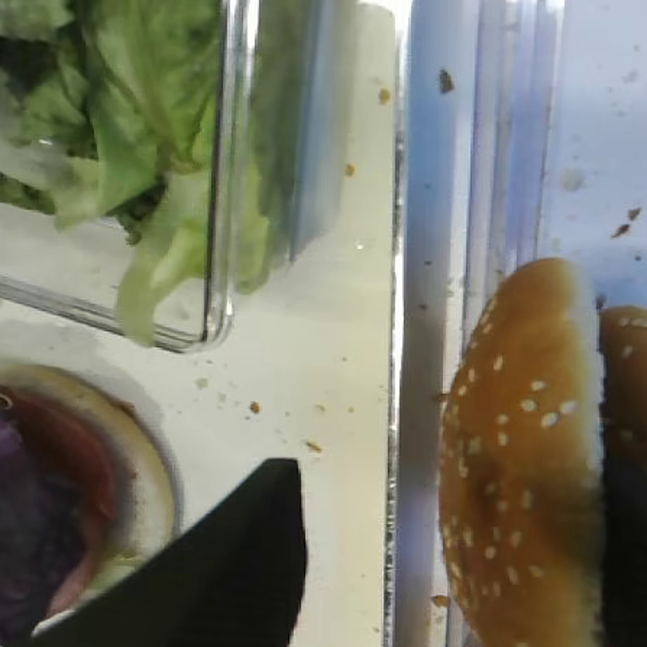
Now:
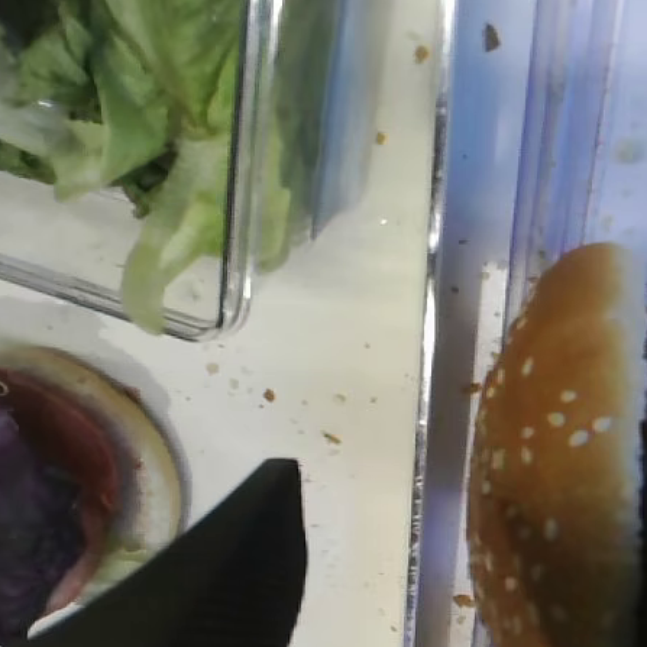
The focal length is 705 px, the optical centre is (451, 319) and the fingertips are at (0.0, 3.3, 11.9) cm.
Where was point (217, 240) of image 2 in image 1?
[202, 262]
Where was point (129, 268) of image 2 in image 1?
[123, 288]
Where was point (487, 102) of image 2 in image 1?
[445, 138]
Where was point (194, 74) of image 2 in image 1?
[180, 116]
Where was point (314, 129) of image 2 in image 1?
[290, 163]
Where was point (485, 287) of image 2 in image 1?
[450, 304]
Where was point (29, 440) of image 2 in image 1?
[32, 451]
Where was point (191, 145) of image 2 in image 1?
[179, 178]
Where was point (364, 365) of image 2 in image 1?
[341, 377]
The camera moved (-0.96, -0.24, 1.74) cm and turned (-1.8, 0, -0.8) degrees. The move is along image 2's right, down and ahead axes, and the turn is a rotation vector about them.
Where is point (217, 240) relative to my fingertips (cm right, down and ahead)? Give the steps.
Match in image 1: (202, 262)
Lens distortion: small
Corrected for the turn = (202, 262) rotated by (1.8, 0, 0.8) degrees = (202, 236)
Parallax in x = 202 - 217 = -15 px
Pixels from centre = 202 - 451 = -249 px
Depth = (focal length × move right - pixels from centre × move ahead) / parallax = (705 × (-0.96) - (-249) × 1.74) / (-15) = (-676.8 - (-433.26)) / (-15) = -243.54 / (-15) = 16.2 cm
Right of the camera = (x - centre x) × depth / focal length = (217 - 451) × 16.2 / 705 = -5.4 cm
Down from the camera = (y - centre y) × depth / focal length = (240 - 319) × 16.2 / 705 = -1.8 cm
Offset = (right, down, depth) - fingertips = (-5.4, -1.8, 16.2) - (0.0, 3.3, 11.9) = (-5.4, -5.1, 4.3) cm
If I closed now, would that point be between the fingertips? no
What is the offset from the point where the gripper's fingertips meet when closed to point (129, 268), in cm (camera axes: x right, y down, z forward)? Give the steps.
Match in image 1: (123, 288)
Lens distortion: small
Corrected for the turn = (123, 288) rotated by (1.8, 0, 0.8) degrees = (123, 261)
Parallax in y = 261 - 268 = -7 px, too small to triangulate
Depth by eye ≈ 16.2 cm
Right of the camera = (x - centre x) × depth / focal length = (129 - 451) × 16.2 / 705 = -7.4 cm
Down from the camera = (y - centre y) × depth / focal length = (268 - 319) × 16.2 / 705 = -1.2 cm
Offset = (right, down, depth) - fingertips = (-7.4, -1.2, 16.2) - (0.0, 3.3, 11.9) = (-7.4, -4.5, 4.3) cm
If I closed now, would that point be between the fingertips? no
